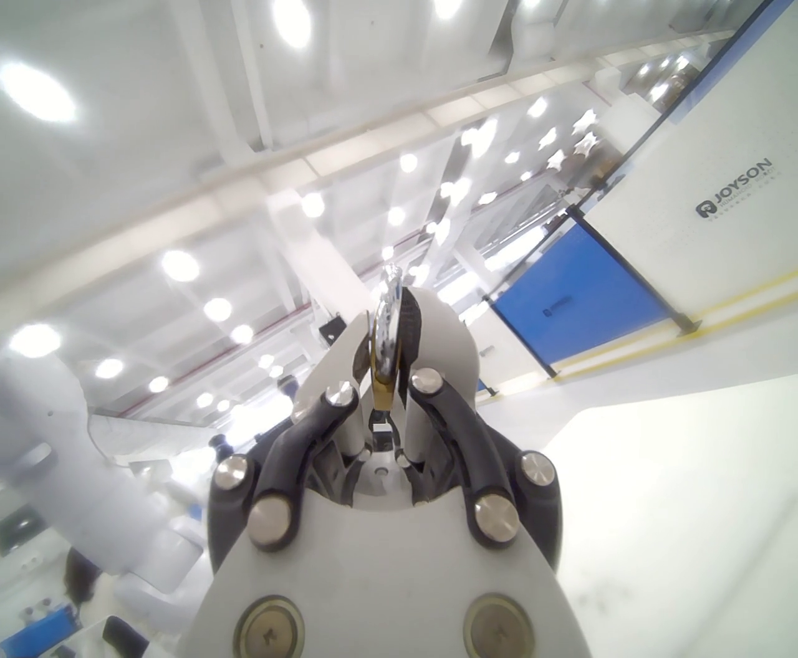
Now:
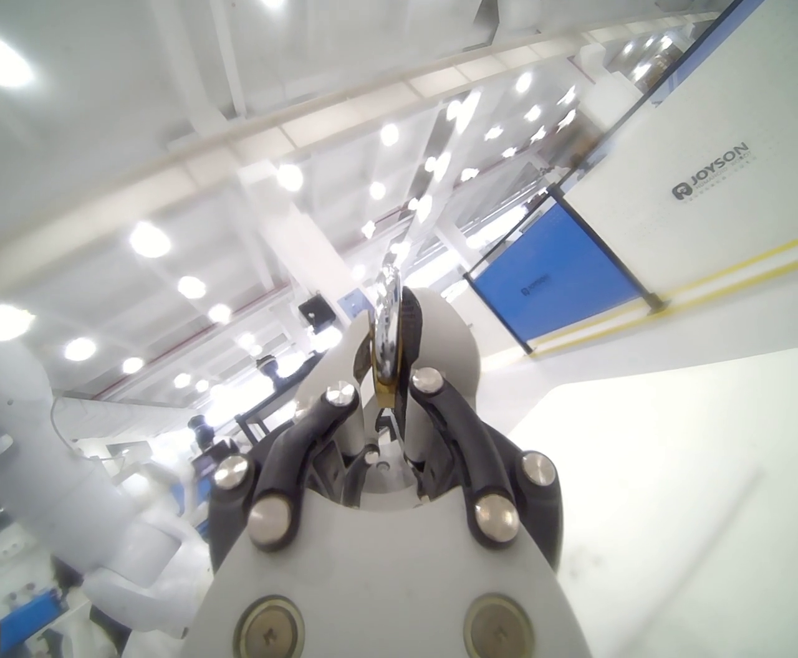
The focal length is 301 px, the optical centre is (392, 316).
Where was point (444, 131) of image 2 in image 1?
[461, 157]
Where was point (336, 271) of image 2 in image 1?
[356, 294]
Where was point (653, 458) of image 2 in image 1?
[686, 486]
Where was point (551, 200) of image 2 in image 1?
[571, 221]
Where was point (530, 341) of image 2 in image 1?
[554, 364]
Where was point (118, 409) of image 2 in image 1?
[142, 427]
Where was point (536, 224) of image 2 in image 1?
[556, 245]
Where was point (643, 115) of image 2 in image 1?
[662, 134]
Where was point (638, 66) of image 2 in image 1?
[655, 87]
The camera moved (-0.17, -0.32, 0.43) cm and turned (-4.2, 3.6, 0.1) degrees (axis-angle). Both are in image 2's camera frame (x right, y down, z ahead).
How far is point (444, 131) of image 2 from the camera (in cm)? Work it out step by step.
In image 1: (461, 157)
Lens distortion: small
Corrected for the turn = (461, 157) rotated by (4.2, -3.6, -0.1) degrees = (444, 130)
Shift in y = 130 - 131 = -1 px, too small to triangulate
Depth by eye ≈ 468.1 cm
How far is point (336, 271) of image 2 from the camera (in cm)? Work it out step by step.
In image 1: (356, 294)
Lens distortion: small
Corrected for the turn = (356, 294) rotated by (4.2, -3.6, -0.1) degrees = (336, 271)
Shift in x = 336 - 336 = 0 px, too small to triangulate
Depth by eye ≈ 349.4 cm
